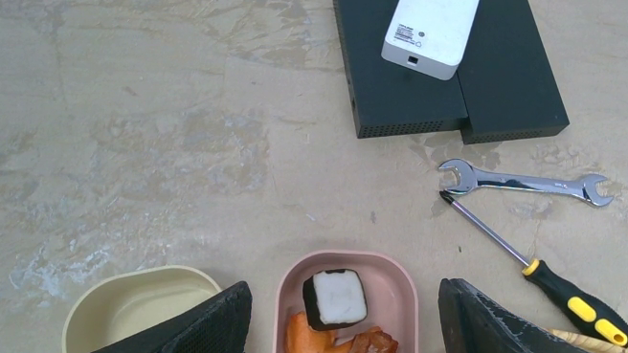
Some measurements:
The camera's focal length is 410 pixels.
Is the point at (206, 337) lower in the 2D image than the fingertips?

yes

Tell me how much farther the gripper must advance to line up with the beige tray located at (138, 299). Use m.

about 0.079 metres

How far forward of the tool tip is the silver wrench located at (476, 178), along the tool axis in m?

about 0.197 metres

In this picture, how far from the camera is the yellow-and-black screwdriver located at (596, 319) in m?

about 0.331 metres

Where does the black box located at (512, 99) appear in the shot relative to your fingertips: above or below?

above

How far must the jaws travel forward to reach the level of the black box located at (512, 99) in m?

about 0.257 metres

